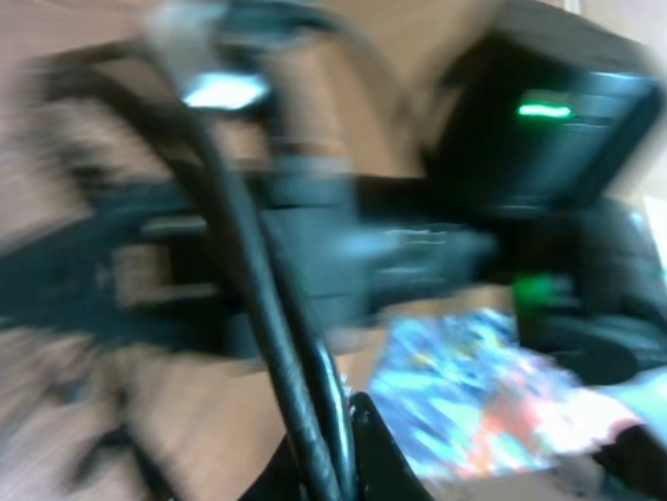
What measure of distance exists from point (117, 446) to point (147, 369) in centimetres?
6.3

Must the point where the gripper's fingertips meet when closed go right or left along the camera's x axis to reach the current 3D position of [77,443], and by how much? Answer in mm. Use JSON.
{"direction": "left", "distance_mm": 183}

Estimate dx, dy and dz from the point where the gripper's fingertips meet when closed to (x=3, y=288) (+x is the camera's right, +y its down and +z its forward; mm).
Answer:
(-99, -23, 39)

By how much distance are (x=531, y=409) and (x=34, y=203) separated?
3.631ft

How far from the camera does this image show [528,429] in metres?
1.100

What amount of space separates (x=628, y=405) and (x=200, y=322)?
23.3cm

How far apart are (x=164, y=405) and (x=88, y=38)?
0.324 meters

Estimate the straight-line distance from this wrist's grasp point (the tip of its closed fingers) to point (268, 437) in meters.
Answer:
0.478

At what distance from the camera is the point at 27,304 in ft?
0.444

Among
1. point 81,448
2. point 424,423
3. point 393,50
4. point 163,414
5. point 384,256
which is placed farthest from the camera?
point 424,423

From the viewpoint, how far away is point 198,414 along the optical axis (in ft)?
1.417

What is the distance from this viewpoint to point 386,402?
3.960ft

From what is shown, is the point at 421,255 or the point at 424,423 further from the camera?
the point at 424,423

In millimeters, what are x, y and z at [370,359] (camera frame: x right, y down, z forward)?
(72, 211, 871)

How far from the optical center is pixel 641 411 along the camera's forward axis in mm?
241

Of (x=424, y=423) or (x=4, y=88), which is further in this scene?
(x=424, y=423)

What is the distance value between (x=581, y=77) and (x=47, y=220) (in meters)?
0.345

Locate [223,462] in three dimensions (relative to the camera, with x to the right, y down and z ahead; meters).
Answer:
(-0.110, 0.212, 0.452)

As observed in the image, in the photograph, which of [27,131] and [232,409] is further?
[232,409]

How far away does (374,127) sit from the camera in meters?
0.907

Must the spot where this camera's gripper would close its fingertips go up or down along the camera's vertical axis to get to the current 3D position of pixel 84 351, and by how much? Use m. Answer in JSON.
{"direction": "down", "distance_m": 0.041}

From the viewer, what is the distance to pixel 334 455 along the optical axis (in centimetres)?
6.6

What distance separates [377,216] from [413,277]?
0.027 meters

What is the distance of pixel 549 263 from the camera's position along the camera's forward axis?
18.4 cm

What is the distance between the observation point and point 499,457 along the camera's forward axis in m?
1.162

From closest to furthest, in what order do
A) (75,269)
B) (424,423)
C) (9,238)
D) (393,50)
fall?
(75,269), (9,238), (393,50), (424,423)

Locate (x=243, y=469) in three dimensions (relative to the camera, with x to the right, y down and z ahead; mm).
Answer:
(-95, 232, 479)
